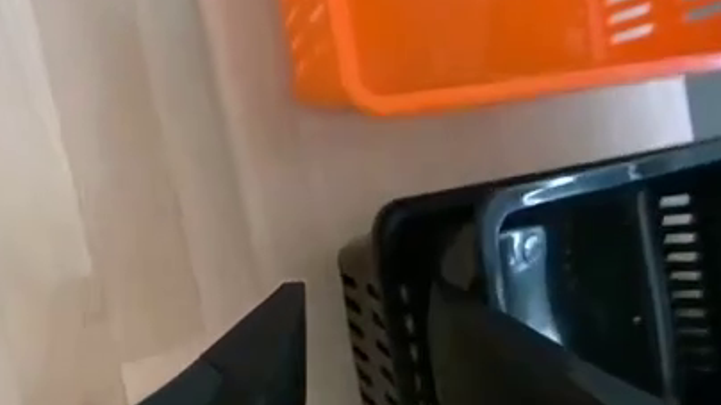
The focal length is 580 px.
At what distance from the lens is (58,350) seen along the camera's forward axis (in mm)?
268

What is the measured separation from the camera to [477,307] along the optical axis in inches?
3.87

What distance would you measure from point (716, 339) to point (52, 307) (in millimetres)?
283

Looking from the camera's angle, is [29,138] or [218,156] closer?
[29,138]

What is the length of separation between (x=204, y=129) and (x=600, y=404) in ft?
0.909

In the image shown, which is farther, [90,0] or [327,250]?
[90,0]

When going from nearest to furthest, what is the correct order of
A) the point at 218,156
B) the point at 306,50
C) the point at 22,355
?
the point at 306,50 < the point at 22,355 < the point at 218,156

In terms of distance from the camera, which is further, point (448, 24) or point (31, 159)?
point (31, 159)

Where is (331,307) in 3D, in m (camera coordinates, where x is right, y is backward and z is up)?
(-0.009, -0.176, -0.032)

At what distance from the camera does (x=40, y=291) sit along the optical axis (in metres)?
0.266

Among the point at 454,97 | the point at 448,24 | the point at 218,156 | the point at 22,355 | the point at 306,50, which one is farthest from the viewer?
the point at 218,156

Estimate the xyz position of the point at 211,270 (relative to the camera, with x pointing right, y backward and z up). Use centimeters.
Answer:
(-8.1, -30.7, -3.7)

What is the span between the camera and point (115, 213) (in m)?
0.286

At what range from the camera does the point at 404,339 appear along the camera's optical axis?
0.139 m

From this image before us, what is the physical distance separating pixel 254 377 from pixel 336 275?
0.108m

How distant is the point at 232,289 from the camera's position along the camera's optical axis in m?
0.312

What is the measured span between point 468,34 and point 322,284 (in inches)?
4.10

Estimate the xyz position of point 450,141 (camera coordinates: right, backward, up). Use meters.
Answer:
(0.030, -0.204, 0.021)

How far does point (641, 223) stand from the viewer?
8.79 inches

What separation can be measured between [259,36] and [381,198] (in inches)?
2.48

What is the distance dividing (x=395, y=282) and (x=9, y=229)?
21.5cm

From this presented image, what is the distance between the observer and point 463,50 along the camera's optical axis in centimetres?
21.0

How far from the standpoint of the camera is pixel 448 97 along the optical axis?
13.1 centimetres
